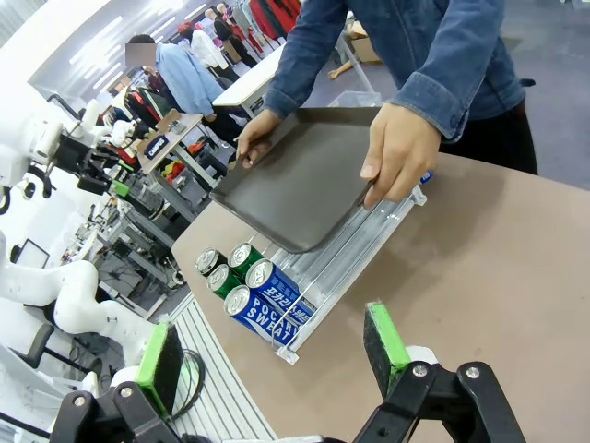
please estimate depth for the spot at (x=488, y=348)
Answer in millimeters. Approximately 369 millimeters
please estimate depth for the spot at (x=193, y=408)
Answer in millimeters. Approximately 785 millimeters
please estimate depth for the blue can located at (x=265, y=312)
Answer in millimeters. Approximately 502 millimeters
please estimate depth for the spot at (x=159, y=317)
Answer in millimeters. Approximately 2721 millimeters
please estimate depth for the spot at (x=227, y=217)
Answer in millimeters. Approximately 1001 millimeters
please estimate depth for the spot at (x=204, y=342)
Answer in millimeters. Approximately 924 millimeters
